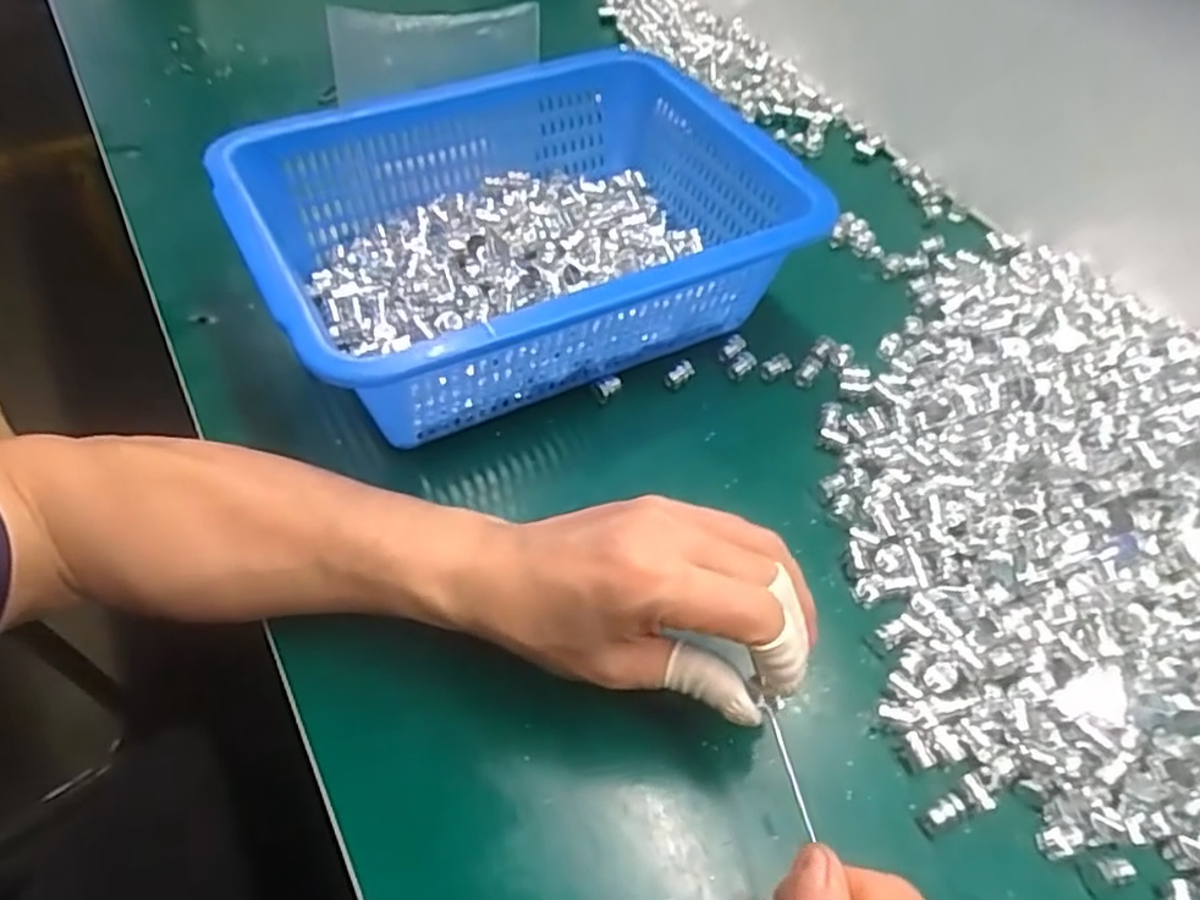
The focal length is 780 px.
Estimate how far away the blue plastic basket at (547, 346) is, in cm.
47.0
